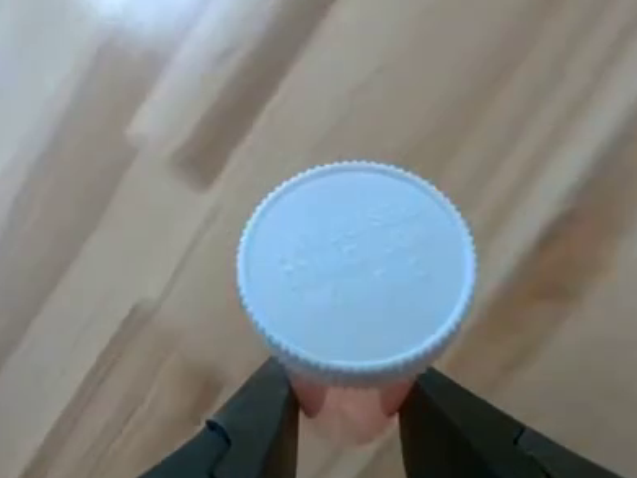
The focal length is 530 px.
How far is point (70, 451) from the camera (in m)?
0.173
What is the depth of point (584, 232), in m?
0.126
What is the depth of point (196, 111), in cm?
17.6
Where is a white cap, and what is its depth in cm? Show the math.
Location: (357, 266)
Edge pixels: (238, 272), (476, 272)
Size in the image = 476 - 238 = 238 px
Real size ~ 2.7 cm
Distance from the camera = focal length * real size / size in the image = 530 * 2.7 / 238 = 6.0 cm
